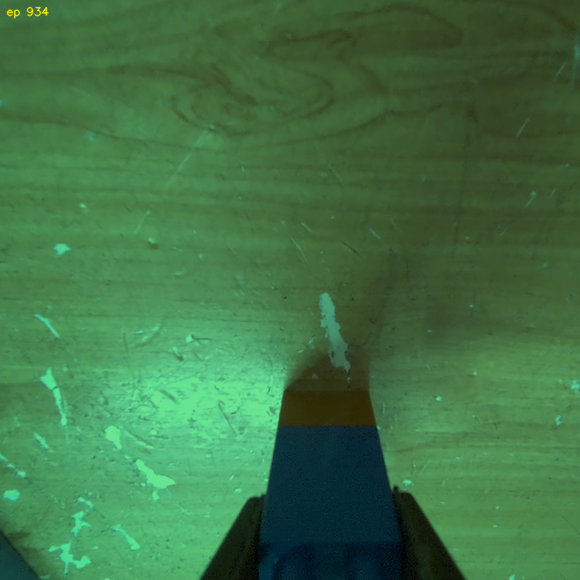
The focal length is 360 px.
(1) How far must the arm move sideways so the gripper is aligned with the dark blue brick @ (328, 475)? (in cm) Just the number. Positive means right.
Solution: -0.1
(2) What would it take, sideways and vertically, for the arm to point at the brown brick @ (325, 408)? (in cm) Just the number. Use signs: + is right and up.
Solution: (-0.2, +0.5)
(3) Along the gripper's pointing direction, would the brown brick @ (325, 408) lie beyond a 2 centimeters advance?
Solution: yep
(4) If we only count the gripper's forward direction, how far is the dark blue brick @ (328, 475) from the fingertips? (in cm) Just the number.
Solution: 0.5
